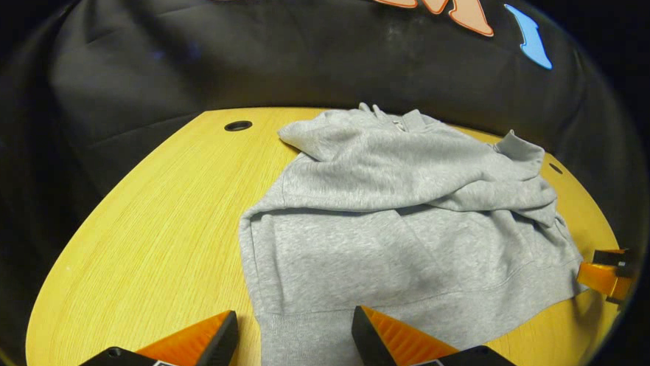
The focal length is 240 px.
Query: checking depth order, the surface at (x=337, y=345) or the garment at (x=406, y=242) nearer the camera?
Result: surface at (x=337, y=345)
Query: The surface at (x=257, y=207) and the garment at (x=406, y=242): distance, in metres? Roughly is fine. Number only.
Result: 0.13
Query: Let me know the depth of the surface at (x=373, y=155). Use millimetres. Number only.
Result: 216
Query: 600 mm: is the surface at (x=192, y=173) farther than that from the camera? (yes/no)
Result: no
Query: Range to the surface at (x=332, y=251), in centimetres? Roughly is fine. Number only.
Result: 18
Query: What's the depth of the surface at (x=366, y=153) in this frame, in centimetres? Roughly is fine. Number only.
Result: 21
